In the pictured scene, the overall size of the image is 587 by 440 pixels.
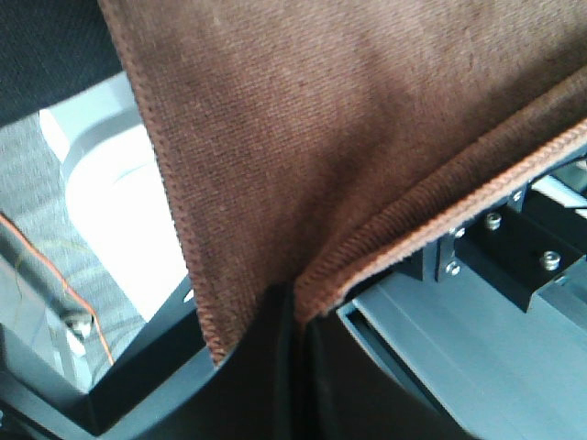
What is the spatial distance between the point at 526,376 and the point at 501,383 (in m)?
0.02

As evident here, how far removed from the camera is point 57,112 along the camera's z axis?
41.9 cm

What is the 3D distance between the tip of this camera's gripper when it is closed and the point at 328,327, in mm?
29

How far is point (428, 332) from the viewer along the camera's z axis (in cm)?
35.3

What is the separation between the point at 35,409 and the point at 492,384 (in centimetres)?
27.7

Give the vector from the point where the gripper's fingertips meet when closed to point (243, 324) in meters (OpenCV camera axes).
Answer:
(-0.013, 0.001, -0.002)

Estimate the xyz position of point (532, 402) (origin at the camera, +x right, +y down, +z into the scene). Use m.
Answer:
(0.156, 0.132, 0.297)

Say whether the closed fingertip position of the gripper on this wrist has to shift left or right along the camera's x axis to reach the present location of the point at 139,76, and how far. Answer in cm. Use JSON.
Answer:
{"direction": "left", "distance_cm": 4.1}

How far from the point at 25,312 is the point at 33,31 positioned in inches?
41.77

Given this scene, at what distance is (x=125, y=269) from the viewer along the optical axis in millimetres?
472

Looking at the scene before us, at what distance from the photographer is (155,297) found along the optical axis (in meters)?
0.51

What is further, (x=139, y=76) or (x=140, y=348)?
(x=140, y=348)

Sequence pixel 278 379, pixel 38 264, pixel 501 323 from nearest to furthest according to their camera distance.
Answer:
1. pixel 278 379
2. pixel 501 323
3. pixel 38 264

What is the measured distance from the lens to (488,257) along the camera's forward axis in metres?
0.28

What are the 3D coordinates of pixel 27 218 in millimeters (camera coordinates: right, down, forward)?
(-604, 42, 1044)

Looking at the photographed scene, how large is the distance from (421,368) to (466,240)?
120 millimetres

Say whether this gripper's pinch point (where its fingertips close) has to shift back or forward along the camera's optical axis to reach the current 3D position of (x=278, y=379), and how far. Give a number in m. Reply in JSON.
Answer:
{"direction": "back", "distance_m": 0.046}

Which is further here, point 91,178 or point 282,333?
point 91,178

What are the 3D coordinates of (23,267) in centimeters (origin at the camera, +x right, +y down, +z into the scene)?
(-64.9, 16.2, 110.5)

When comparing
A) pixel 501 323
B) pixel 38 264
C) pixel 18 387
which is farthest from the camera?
pixel 38 264

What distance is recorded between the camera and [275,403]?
0.07 metres

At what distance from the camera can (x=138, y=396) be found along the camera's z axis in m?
0.24

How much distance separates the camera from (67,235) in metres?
1.12

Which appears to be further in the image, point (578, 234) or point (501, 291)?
point (578, 234)

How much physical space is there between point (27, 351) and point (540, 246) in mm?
273

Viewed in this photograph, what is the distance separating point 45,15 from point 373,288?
0.32m

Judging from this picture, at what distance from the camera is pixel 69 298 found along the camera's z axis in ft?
4.03
